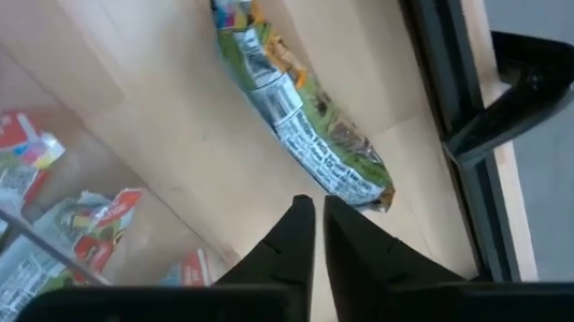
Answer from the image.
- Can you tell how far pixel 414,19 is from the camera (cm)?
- Roughly 16.2cm from the viewpoint.
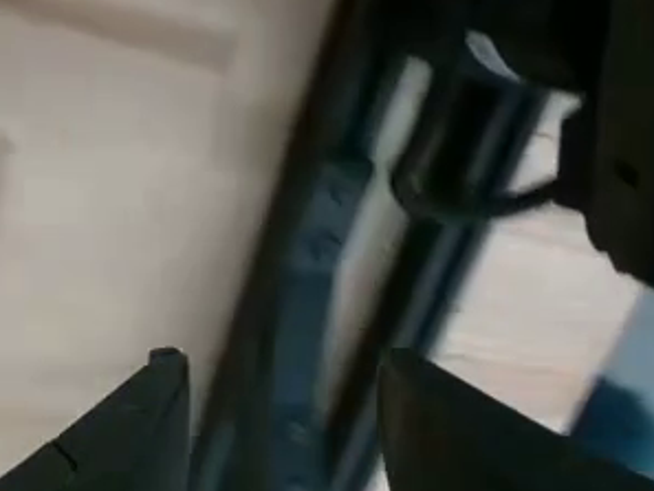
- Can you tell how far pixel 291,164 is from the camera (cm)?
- Roughly 22.6cm from the viewpoint.
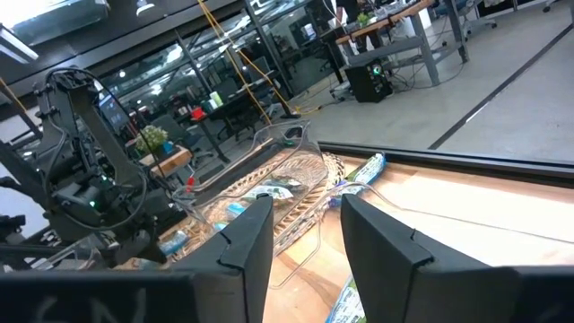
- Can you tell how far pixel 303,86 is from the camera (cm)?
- Roughly 533.0cm from the viewpoint.
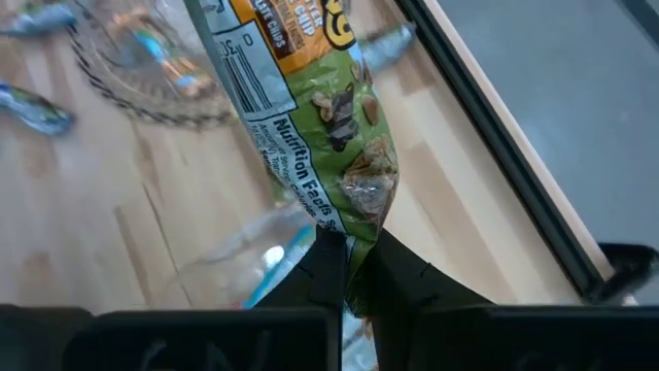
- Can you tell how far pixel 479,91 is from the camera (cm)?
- Roughly 35.8cm from the viewpoint.
